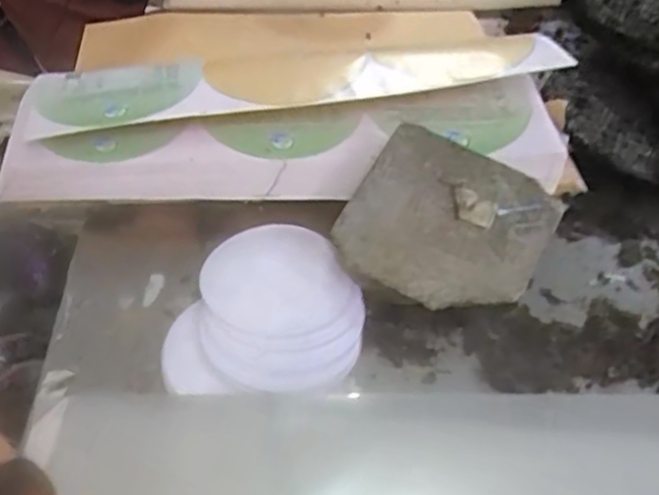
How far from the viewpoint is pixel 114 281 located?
0.551m

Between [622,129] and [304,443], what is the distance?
0.437m

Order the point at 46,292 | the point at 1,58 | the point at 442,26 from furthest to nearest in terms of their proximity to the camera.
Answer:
the point at 46,292 > the point at 1,58 > the point at 442,26

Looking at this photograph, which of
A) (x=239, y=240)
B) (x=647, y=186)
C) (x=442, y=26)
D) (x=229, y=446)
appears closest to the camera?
(x=229, y=446)

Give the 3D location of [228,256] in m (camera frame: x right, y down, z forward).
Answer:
(-0.085, 0.008, 0.570)

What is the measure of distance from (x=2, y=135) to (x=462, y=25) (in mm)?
741

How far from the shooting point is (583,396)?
0.508 metres

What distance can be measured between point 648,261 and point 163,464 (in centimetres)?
42.4

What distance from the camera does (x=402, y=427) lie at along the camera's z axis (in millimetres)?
481

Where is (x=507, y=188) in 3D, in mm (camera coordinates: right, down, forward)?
(144, -48, 581)

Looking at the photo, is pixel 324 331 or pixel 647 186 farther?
pixel 647 186

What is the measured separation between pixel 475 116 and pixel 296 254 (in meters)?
0.218

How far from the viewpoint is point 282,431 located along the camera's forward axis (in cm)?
47.2

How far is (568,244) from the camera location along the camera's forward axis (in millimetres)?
615

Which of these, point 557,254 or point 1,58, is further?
point 1,58

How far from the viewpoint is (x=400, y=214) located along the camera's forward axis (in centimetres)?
56.0

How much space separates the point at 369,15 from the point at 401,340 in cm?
49.5

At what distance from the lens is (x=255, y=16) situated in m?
0.866

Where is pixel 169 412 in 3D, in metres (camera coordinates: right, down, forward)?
(-0.113, 0.116, 0.475)

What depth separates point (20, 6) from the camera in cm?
85.2

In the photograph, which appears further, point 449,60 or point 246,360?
point 449,60

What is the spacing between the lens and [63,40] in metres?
0.850

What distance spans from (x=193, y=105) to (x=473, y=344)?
11.79 inches
